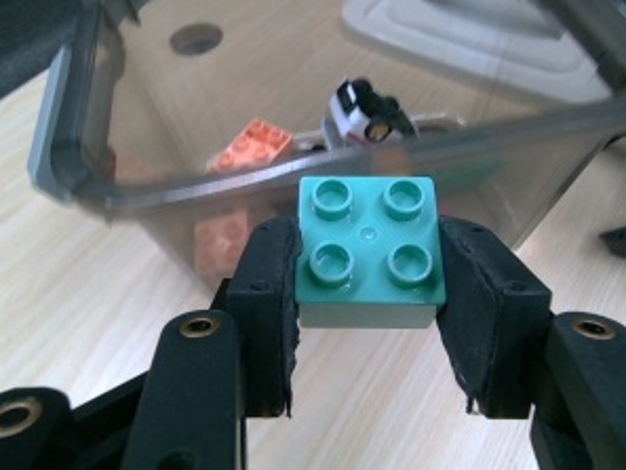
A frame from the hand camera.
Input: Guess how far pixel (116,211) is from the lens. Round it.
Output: Pixel (116,211) sits about 15 cm away.
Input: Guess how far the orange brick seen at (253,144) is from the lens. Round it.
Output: The orange brick seen at (253,144) sits about 30 cm away.
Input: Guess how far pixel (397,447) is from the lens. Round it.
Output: Pixel (397,447) sits about 22 cm away.
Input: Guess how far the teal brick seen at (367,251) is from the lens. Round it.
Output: The teal brick seen at (367,251) sits about 9 cm away.
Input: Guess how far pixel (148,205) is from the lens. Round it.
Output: Pixel (148,205) sits about 15 cm away.
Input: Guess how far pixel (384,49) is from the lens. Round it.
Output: Pixel (384,49) sits about 38 cm away.
